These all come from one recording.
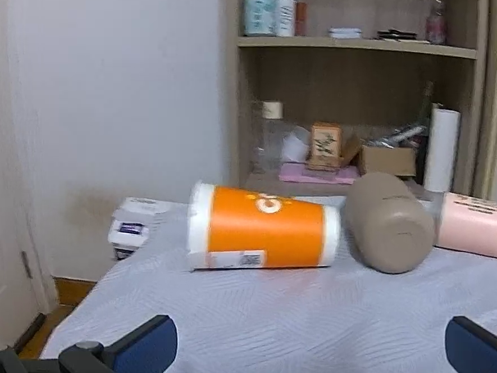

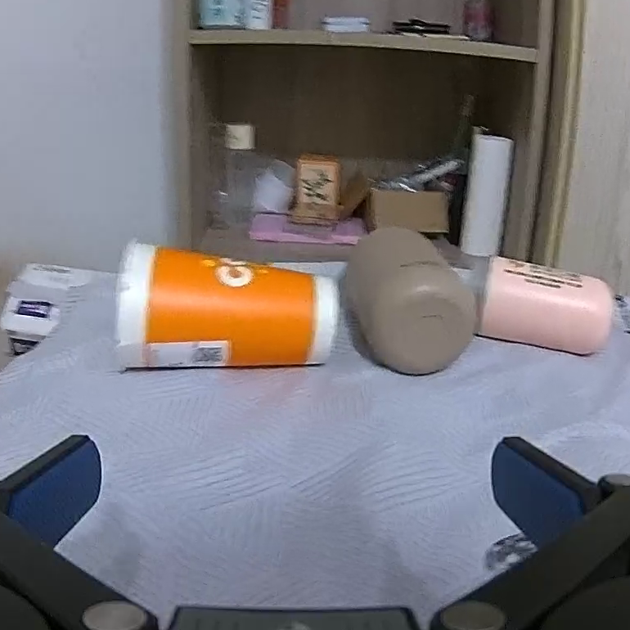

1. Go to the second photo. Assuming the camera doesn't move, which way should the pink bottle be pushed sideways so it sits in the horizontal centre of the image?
Left
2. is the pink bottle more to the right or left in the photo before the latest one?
Right
